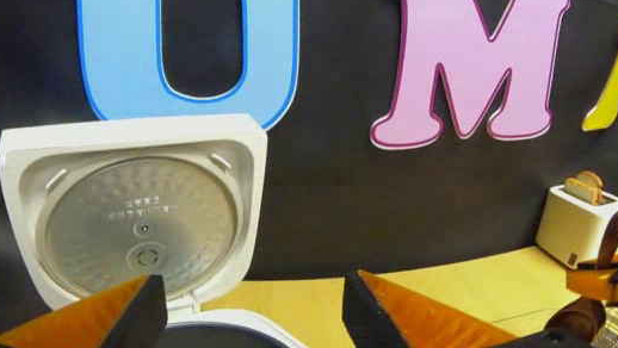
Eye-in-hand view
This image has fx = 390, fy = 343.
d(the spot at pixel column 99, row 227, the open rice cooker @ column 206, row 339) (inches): 7.8
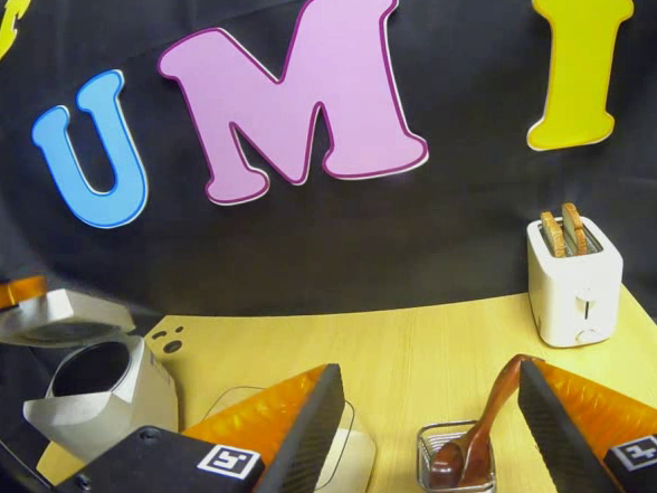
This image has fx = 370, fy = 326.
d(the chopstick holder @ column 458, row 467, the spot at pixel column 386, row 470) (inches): 5.6
